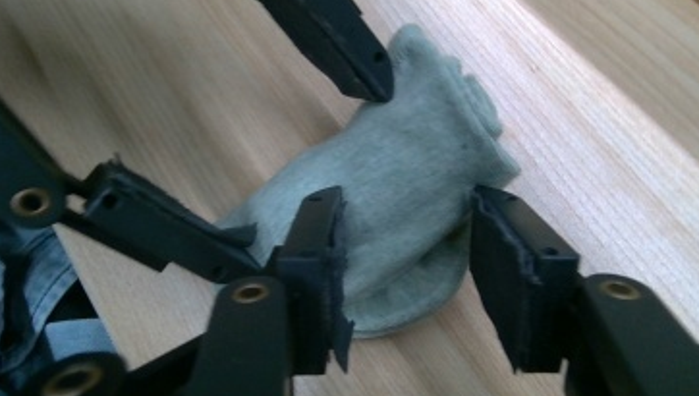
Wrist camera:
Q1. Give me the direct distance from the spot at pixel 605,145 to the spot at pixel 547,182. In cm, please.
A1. My estimate is 2.3 centimetres.

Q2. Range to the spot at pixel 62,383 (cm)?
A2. About 5.5 centimetres.

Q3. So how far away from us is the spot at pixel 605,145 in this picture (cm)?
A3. Roughly 12.7 centimetres from the viewpoint.

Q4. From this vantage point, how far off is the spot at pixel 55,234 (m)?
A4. It's 0.194 metres away.

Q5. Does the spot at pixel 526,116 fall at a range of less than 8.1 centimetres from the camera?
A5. No.

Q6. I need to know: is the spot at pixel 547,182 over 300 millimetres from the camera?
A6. No.

